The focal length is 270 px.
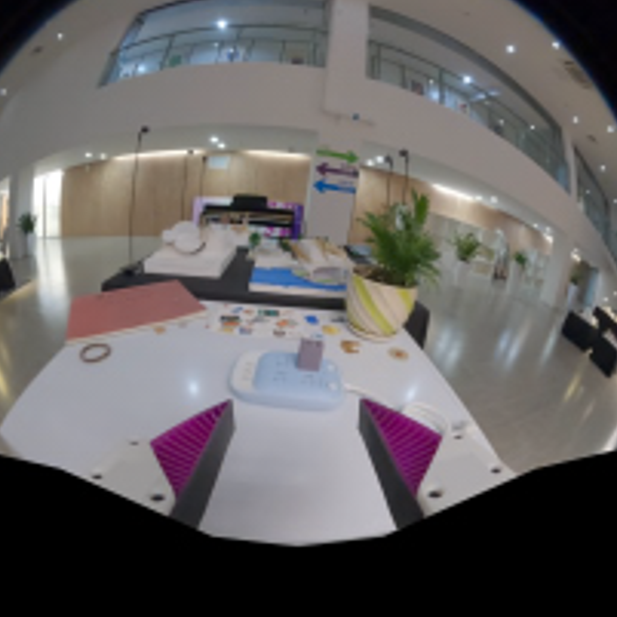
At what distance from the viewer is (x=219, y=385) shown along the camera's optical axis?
41.9 cm

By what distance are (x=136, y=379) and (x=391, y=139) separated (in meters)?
4.102

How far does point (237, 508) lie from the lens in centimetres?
22.5

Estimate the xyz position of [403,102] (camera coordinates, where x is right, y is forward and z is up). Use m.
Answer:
(1.469, 2.920, 3.058)

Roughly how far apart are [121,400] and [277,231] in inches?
149.60

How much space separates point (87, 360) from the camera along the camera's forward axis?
1.228ft

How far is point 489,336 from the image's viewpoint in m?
2.756

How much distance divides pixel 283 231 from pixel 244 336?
11.631 feet

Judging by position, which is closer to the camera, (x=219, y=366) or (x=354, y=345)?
(x=219, y=366)

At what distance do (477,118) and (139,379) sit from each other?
5.754 meters

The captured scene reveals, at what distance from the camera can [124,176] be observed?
455.0 centimetres

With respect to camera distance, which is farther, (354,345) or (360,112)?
(360,112)

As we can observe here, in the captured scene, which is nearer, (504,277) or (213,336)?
(213,336)

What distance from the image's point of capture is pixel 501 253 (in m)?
5.568

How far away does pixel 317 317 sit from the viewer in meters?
0.735

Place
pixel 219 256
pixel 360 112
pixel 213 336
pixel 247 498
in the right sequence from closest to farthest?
pixel 247 498 → pixel 213 336 → pixel 219 256 → pixel 360 112

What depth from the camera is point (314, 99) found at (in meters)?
2.826

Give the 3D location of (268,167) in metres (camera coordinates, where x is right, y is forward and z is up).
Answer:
(-0.809, 4.998, 2.933)

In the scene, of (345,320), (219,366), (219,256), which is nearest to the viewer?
(219,366)

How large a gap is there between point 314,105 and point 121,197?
15.940ft

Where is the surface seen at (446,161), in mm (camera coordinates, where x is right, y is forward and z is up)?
(2243, 3393, 2334)

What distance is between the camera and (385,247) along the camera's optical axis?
57.2cm

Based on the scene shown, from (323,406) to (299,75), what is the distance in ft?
13.149
